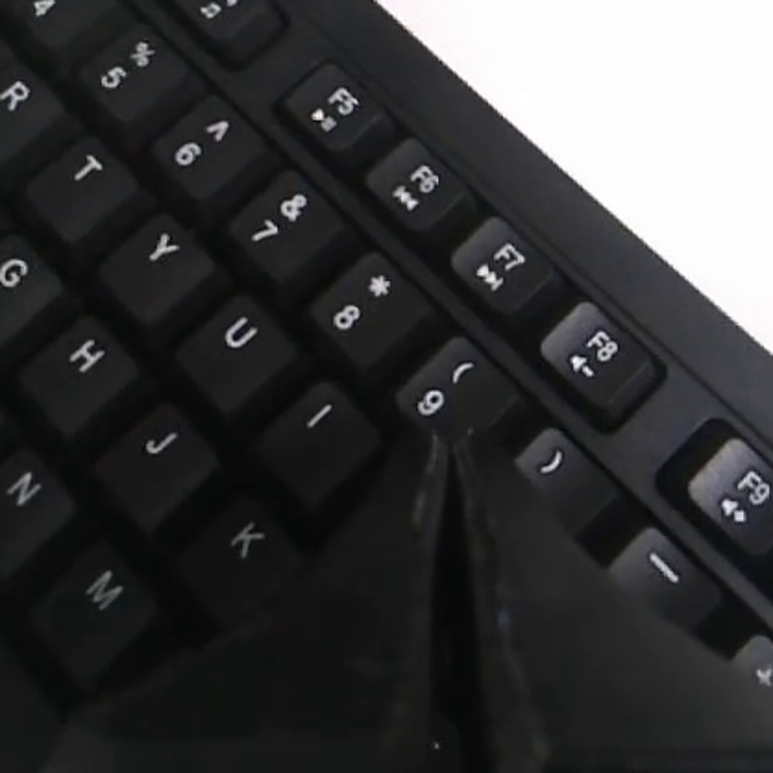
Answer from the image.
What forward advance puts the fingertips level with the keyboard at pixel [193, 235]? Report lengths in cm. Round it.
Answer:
Roughly 4 cm
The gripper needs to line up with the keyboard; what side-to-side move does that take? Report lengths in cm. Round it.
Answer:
4 cm left
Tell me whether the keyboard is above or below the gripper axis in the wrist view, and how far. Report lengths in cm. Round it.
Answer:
3 cm up
